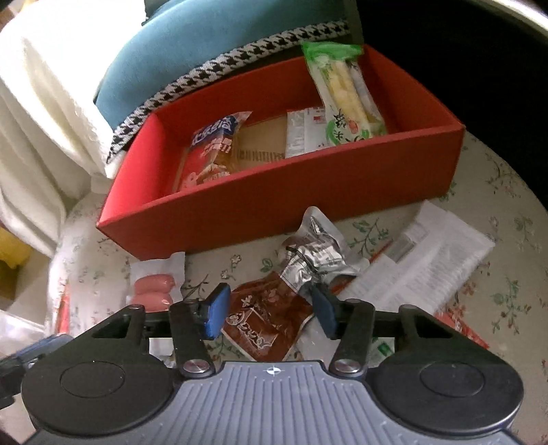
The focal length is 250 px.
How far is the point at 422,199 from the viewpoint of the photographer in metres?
0.177

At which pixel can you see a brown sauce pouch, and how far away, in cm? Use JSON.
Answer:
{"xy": [267, 322], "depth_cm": 15.7}

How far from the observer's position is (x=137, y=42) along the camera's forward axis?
0.729 feet

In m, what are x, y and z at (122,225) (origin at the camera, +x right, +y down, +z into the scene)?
(-0.121, -0.005, 0.180)

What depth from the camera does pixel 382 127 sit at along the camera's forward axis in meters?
0.215

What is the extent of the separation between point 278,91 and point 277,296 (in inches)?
9.21

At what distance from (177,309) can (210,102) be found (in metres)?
0.270

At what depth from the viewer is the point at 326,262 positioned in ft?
0.524

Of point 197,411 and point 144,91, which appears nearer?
point 197,411

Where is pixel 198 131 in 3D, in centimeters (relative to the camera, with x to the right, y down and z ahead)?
(-9.1, -12.2, 28.6)

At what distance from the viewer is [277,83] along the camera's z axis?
0.861 ft

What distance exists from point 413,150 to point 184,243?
18.6cm

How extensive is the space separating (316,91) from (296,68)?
3.8 cm

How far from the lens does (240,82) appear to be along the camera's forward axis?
260 millimetres

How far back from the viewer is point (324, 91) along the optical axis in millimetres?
224

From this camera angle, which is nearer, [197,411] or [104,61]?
[197,411]

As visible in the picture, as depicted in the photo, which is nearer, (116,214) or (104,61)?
(116,214)

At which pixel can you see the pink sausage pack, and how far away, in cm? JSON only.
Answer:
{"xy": [154, 287], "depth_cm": 20.0}

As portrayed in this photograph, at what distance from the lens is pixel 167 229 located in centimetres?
18.8
